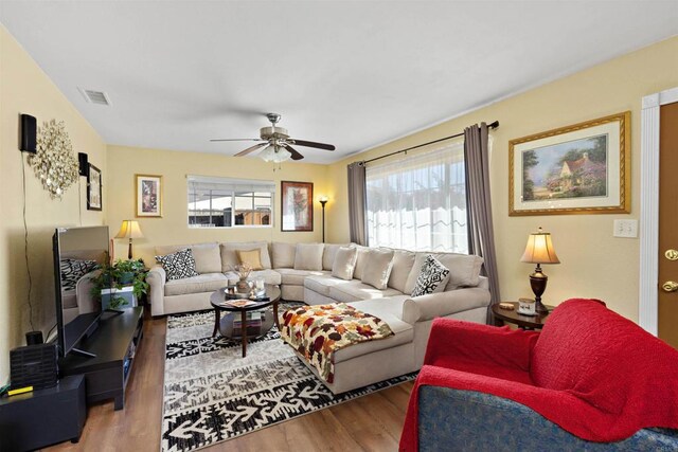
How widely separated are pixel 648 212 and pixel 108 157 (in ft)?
20.5

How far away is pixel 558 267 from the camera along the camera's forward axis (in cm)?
265

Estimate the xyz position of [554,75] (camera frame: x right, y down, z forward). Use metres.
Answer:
(1.81, -1.26, 2.56)

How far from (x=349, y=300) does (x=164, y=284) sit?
8.19 feet

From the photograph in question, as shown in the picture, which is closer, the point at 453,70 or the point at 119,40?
the point at 119,40

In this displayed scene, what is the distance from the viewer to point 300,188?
6.11 m

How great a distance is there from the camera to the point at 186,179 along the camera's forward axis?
5.14 metres

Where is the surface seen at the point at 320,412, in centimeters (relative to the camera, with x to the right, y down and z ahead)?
(-12, 124, 202)

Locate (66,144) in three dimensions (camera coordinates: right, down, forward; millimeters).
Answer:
(-2537, -759, 2830)

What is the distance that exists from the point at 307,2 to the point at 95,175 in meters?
3.79

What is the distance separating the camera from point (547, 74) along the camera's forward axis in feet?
8.35

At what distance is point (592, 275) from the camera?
7.98 ft

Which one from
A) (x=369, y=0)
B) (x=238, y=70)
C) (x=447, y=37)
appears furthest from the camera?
(x=238, y=70)

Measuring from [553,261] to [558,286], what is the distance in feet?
1.36

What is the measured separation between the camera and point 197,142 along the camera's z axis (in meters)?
4.55

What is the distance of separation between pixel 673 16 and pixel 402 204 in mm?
2927

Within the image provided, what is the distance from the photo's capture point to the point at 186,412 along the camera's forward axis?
6.59 ft

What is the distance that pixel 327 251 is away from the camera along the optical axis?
5.28 m

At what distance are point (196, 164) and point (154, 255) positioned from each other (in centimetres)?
164

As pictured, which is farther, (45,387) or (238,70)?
(238,70)

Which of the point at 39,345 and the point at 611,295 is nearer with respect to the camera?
the point at 39,345

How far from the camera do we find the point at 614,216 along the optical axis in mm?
2303

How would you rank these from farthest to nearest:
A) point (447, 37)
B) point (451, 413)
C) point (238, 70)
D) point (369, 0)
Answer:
point (238, 70) → point (447, 37) → point (369, 0) → point (451, 413)
